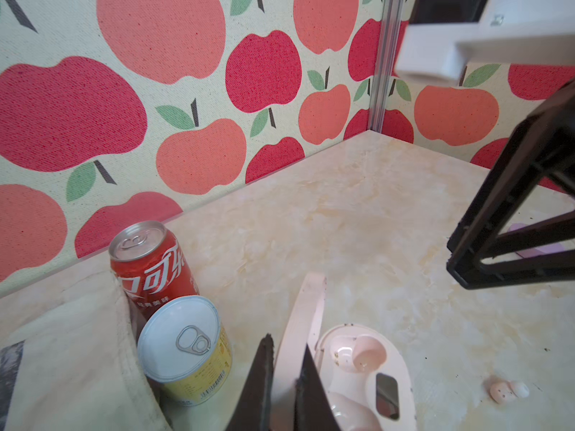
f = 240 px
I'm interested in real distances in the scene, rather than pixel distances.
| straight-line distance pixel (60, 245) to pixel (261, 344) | 0.48 m. |
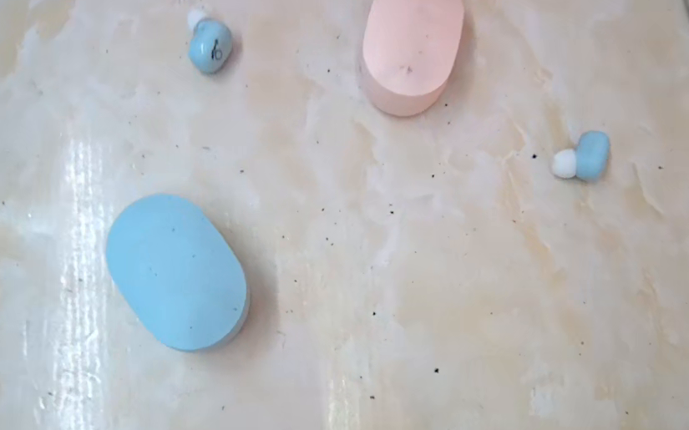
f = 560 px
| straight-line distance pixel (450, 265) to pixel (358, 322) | 0.05 m. |
